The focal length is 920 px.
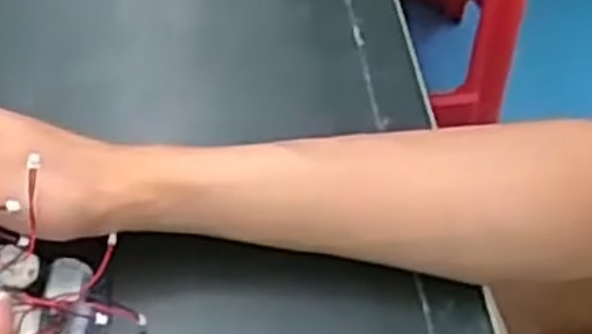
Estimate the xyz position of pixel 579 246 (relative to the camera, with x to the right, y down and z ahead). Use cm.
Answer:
(11.7, 3.3, 40.1)

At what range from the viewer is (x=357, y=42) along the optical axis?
52.4cm

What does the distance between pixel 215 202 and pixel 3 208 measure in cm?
8.9

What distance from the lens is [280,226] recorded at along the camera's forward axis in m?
0.40

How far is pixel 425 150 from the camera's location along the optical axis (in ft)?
1.32

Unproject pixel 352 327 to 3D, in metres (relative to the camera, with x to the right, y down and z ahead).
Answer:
(0.024, 0.070, 0.408)

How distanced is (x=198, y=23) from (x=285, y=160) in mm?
159

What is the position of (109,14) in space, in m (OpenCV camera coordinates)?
(-0.106, -0.087, 0.516)

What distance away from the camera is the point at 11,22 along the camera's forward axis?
0.51m

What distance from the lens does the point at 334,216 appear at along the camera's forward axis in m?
0.40

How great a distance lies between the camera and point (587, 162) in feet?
1.29

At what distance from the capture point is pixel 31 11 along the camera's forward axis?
0.51 metres

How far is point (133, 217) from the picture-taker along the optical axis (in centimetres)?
38.3

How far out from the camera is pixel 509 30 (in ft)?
4.30
